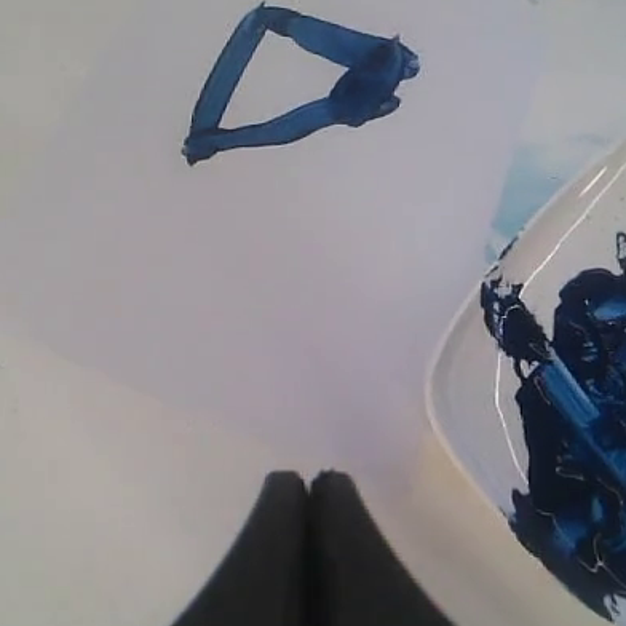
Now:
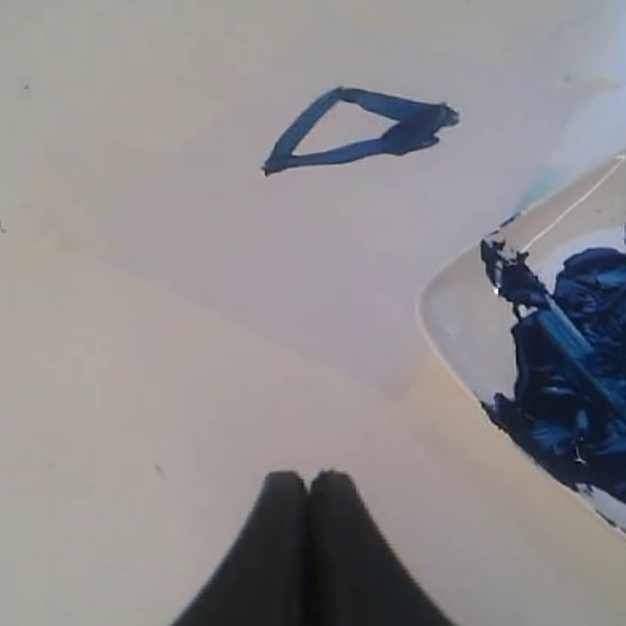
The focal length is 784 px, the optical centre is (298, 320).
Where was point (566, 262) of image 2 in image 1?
[561, 293]
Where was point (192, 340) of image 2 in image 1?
[143, 449]
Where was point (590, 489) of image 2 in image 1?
[614, 602]
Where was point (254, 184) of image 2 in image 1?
[176, 179]
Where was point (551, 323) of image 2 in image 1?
[554, 382]
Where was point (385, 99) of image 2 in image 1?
[324, 29]
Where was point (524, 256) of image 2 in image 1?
[518, 288]
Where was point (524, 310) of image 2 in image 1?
[526, 367]
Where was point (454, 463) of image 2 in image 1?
[473, 583]
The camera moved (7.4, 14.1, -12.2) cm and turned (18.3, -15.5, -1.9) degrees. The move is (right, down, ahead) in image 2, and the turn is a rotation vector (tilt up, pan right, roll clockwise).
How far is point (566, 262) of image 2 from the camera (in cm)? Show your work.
Same point in image 1: (561, 293)
Lens distortion: small
With the camera's turn undone = (561, 293) rotated by (-18.3, 15.5, 1.9) degrees = (846, 582)
Shift in y = 582 - 262 = 320 px
Pixels from centre = 582 - 320 = 262 px
Depth = (focal length * move down - pixels from centre * move ahead) / shift = (784 * 14.1 - 262 * (-12.2)) / 320 = (11054.4 - (-3196.4)) / 320 = 14250.8 / 320 = 44.5 cm
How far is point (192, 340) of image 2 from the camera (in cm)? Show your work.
Same point in image 1: (143, 449)
Lens distortion: small
With the camera's turn undone = (143, 449) rotated by (-18.3, 15.5, 1.9) degrees = (345, 724)
Shift in y = 724 - 340 = 384 px
Pixels from centre = 724 - 320 = 404 px
Depth = (focal length * move down - pixels from centre * move ahead) / shift = (784 * 14.1 - 404 * (-12.2)) / 384 = (11054.4 - (-4928.8)) / 384 = 15983.2 / 384 = 41.6 cm
